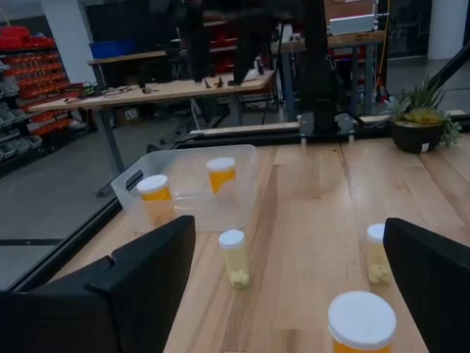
The round white cap located at (231, 238) sits 9 inches from the gripper's fingertips.
